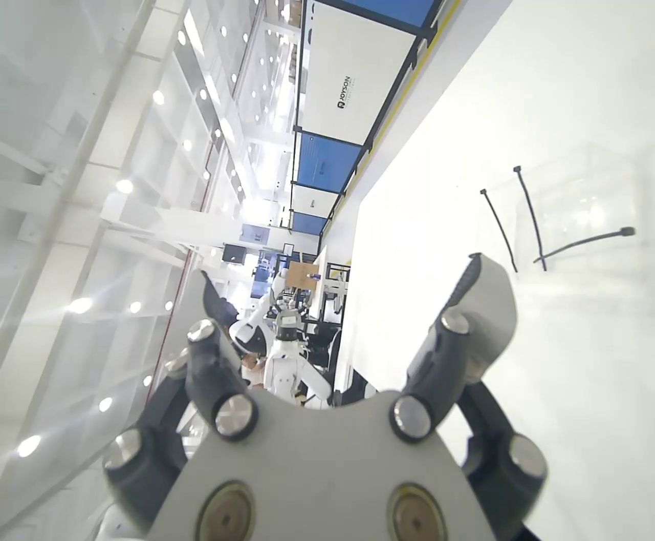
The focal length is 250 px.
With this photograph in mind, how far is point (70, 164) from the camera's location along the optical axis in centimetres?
403.9

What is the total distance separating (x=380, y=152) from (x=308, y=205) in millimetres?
2263

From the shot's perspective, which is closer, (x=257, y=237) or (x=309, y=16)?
(x=309, y=16)

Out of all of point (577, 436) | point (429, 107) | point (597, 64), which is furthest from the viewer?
point (429, 107)

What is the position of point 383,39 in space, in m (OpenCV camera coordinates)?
(0.448, -1.911, 2.001)

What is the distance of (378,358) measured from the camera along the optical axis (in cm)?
52.4

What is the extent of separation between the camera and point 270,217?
6.513 meters

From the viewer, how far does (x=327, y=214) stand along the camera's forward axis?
4977 mm

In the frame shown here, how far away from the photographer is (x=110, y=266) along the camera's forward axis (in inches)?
176.96

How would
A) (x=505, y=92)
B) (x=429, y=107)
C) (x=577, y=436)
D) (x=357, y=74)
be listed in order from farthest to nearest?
(x=357, y=74), (x=429, y=107), (x=505, y=92), (x=577, y=436)

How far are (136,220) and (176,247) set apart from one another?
146.7 centimetres

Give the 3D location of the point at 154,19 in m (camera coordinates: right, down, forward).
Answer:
(-3.377, -4.536, 4.281)

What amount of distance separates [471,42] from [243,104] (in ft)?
21.521

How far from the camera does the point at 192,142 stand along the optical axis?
6.317m

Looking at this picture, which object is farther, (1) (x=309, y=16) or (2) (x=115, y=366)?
(2) (x=115, y=366)

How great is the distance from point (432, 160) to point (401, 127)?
214.0 centimetres

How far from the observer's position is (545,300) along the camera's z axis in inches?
8.23

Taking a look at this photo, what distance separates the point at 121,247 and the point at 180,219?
1.301 metres

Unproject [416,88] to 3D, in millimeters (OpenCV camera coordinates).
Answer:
(754, -1513, 2042)

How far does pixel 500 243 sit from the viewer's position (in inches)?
10.49

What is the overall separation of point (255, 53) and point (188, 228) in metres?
4.908

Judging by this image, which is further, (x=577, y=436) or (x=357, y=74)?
(x=357, y=74)

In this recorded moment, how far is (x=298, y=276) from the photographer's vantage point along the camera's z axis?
198.6 centimetres
